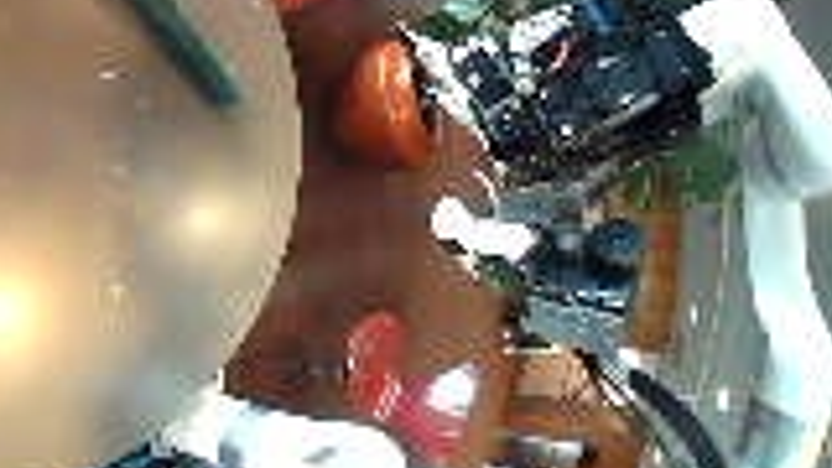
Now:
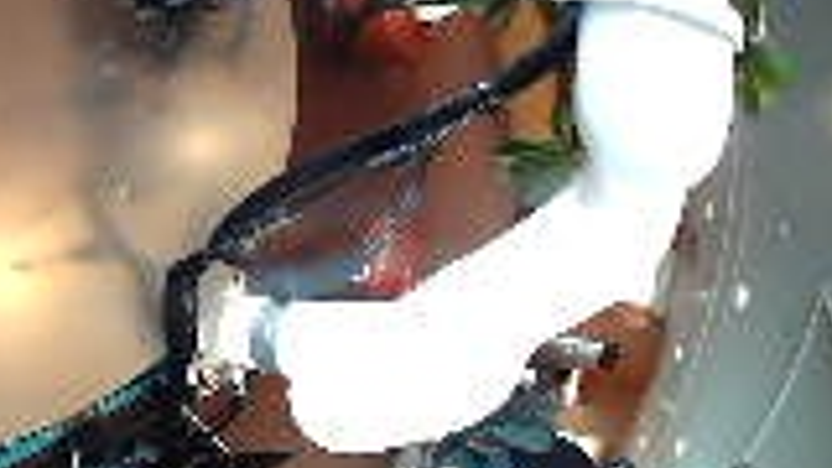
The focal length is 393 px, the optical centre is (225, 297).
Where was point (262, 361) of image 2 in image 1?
[229, 463]
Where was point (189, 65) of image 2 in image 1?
[204, 165]
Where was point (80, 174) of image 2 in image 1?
[87, 259]
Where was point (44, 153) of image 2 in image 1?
[55, 235]
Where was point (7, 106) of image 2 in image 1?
[27, 184]
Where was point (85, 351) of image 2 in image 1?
[67, 431]
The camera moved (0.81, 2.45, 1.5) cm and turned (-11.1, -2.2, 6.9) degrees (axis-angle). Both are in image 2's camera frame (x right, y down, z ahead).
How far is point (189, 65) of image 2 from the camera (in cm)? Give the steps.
Same point in image 1: (204, 165)
Lens distortion: too large to triangulate
Estimated depth ≈ 41.9 cm
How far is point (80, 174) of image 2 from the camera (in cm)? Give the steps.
Same point in image 1: (87, 259)
Lens distortion: too large to triangulate
Estimated depth ≈ 35.5 cm
